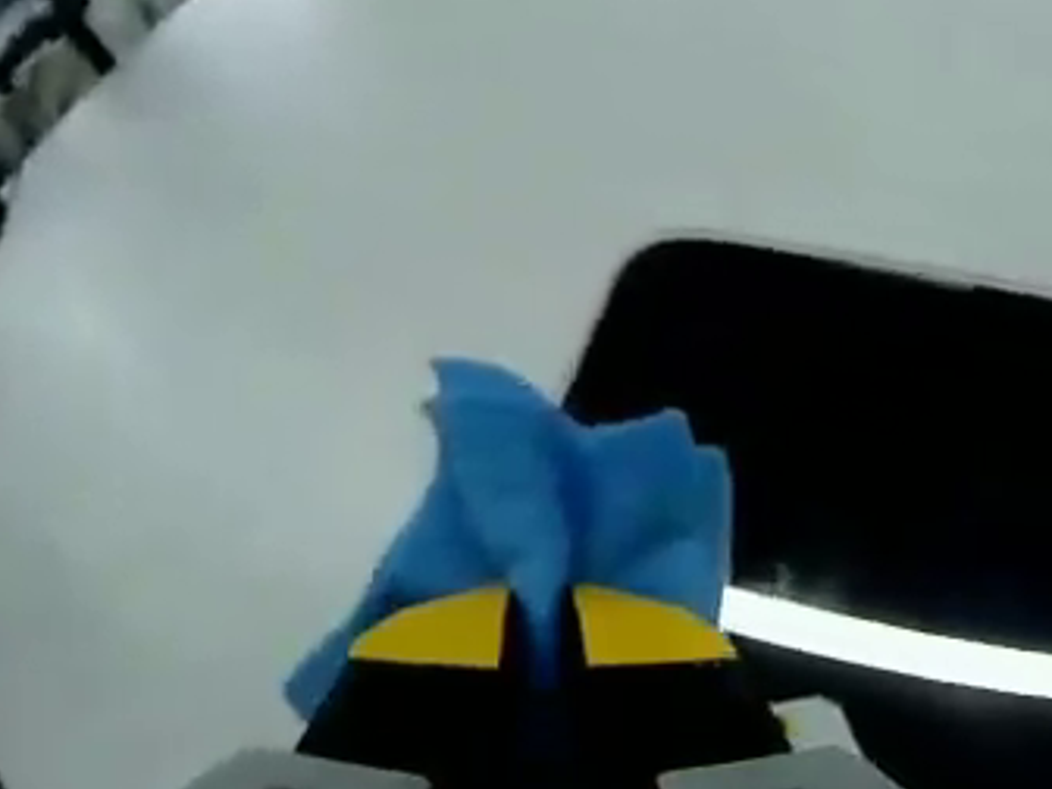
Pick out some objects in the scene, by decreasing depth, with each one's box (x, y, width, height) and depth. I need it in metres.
white office chair: [0, 50, 59, 100], 0.892 m
white office chair: [25, 41, 72, 94], 0.890 m

